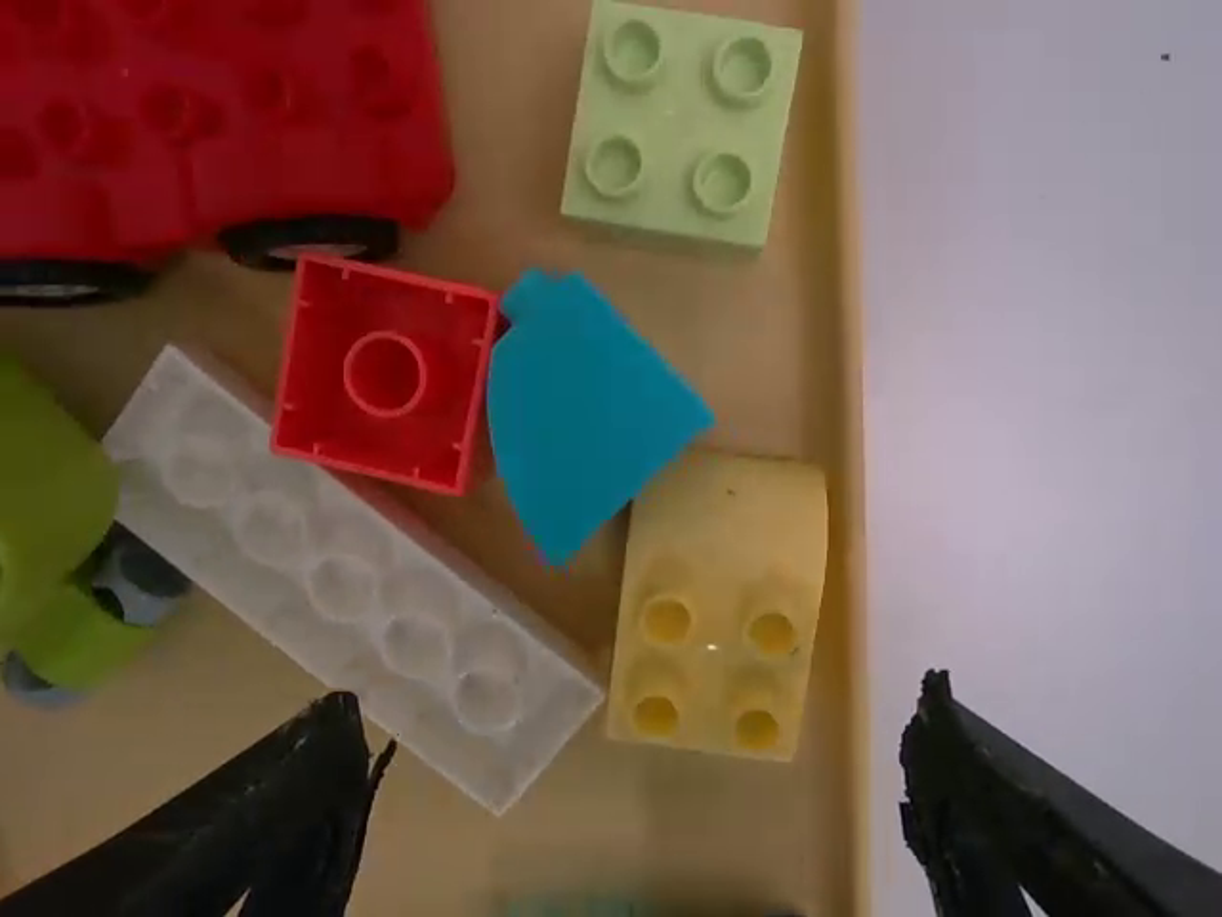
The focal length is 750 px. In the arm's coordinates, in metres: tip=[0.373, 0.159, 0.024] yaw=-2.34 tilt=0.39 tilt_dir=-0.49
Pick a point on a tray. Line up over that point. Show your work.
Tray: pixel (846, 421)
Where the gripper would land: (650, 660)
Gap right in the picture: about 0.034 m
Gap up in the picture: about 0.040 m
Picture right, in the arm's axes = (cos(yaw), sin(yaw)) = (cos(-2.34), sin(-2.34)) = (-0.696, -0.718)
Picture up, in the arm's axes = (-sin(yaw), cos(yaw)) = (0.718, -0.696)
Move = gap right * picture right + gap up * picture up = 0.034 * (-0.696, -0.718) + 0.040 * (0.718, -0.696) = (0.005, -0.052) m
Goal = tip + move = (0.373, 0.159) + (0.005, -0.052) = (0.378, 0.107) m
Distance to move = sqrt(0.005^2 + (-0.052)^2) = 0.052 m
Lined up to begin with (within 0.02 m)? 0.052 >= 0.02, so no
